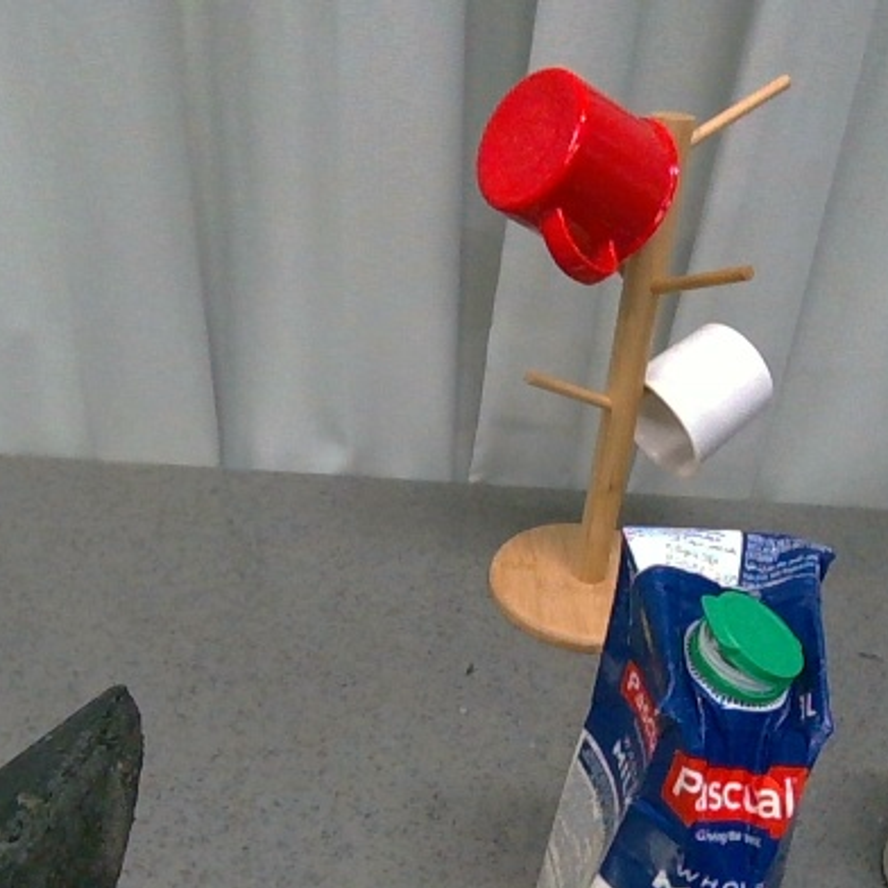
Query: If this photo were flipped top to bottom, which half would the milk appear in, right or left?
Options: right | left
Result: right
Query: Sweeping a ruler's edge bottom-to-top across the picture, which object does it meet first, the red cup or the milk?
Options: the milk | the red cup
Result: the milk
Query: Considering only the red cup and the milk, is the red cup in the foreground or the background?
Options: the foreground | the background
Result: the background
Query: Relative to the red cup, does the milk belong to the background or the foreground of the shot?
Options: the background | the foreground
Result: the foreground
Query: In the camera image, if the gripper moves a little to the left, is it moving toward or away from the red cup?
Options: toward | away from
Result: away from
